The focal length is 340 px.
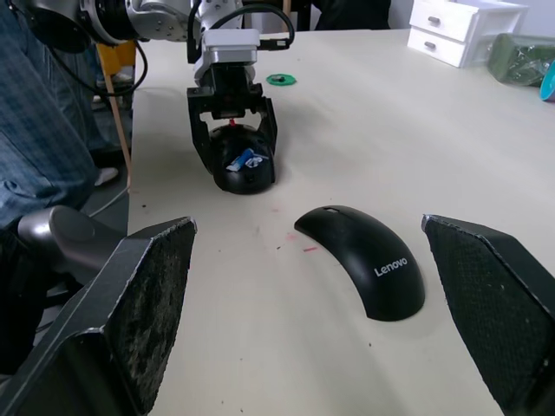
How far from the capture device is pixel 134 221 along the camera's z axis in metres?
0.293

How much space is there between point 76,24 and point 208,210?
276 millimetres

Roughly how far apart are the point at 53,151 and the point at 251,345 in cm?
70.1

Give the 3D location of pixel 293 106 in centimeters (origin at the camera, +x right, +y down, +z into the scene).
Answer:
(2.1, -13.8, 47.6)

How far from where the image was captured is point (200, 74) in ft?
1.135

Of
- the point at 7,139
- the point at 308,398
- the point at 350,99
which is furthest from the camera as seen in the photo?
the point at 7,139

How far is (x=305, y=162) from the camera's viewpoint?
36.1 cm

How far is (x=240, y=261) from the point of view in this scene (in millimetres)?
258

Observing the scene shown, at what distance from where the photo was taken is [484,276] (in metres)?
0.073

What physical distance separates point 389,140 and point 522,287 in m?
0.363

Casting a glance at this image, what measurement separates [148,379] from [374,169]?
32.0 cm

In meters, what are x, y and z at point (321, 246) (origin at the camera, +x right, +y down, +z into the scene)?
(0.034, 0.033, 0.267)

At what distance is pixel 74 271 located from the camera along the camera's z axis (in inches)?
16.93

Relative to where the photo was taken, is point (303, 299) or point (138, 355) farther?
point (303, 299)

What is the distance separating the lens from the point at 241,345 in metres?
0.205

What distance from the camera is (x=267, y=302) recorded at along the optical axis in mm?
229

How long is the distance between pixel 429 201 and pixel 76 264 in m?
0.421

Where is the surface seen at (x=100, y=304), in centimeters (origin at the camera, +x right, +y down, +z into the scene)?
(-3.1, 1.7, 5.8)

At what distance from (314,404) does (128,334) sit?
0.151 m

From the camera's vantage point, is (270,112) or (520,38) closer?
(270,112)

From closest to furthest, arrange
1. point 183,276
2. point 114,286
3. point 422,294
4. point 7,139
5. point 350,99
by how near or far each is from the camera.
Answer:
point 114,286 → point 183,276 → point 422,294 → point 350,99 → point 7,139

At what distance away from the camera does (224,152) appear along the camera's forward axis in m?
0.328
